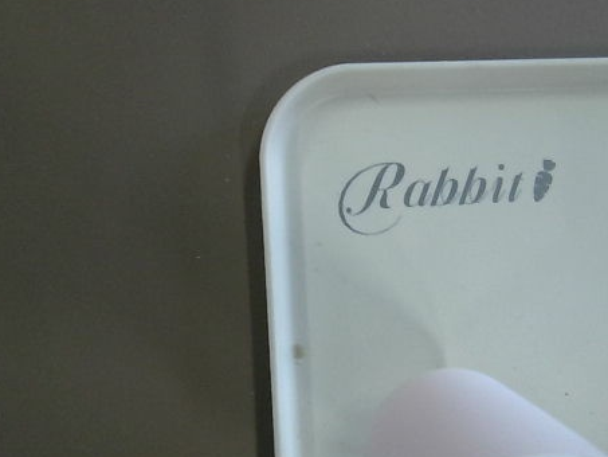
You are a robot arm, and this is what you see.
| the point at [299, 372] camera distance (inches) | 9.4 |
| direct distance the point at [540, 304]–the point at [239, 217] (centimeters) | 12.4 |
